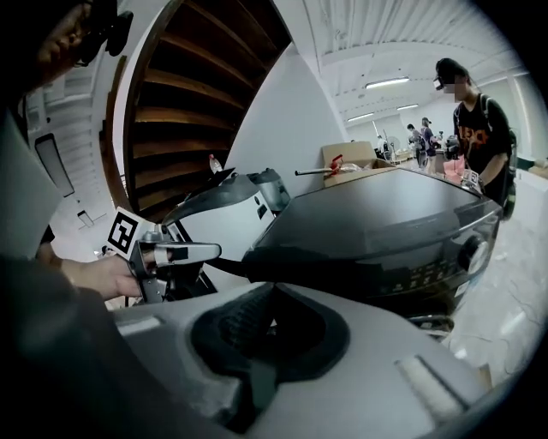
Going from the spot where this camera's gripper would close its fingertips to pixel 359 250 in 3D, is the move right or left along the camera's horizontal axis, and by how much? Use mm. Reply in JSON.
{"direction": "right", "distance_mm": 140}

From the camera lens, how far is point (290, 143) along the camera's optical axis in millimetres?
1437

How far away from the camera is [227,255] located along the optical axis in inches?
21.58

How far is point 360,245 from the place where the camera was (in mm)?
188

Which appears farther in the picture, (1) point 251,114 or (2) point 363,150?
(1) point 251,114

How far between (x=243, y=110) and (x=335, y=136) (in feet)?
3.803

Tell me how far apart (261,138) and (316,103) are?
78.7 centimetres

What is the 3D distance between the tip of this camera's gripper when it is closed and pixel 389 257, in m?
0.181

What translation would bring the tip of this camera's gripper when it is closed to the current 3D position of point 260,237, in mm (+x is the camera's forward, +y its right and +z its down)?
(286, -35, 5)

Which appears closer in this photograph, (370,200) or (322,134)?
(370,200)

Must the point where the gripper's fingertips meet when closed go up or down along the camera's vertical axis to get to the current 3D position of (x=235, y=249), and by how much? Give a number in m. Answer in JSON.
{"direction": "down", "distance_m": 0.079}

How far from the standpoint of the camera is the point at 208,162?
5.093ft

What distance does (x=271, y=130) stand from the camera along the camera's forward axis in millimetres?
1412

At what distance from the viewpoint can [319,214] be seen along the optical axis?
366 mm

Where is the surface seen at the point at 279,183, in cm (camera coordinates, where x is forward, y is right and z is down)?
(130.5, 5.4, -36.2)

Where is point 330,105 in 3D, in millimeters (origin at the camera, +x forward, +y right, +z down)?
(1126, 651, -1310)

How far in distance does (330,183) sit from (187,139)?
143.3 centimetres

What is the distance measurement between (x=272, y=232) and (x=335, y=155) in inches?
52.24

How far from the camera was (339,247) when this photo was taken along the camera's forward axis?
208 mm

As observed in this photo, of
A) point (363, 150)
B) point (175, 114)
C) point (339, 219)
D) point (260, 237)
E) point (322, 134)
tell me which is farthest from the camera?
point (322, 134)

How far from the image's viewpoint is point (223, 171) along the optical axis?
0.615 m

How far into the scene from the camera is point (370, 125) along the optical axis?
4406 millimetres

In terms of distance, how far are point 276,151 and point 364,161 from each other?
40.22 inches

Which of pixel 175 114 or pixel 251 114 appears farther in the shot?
pixel 251 114

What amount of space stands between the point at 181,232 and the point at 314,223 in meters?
0.579

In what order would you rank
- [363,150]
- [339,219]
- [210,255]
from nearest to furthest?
[210,255] < [339,219] < [363,150]

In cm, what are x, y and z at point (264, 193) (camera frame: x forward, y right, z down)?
(117.0, -9.3, -23.6)
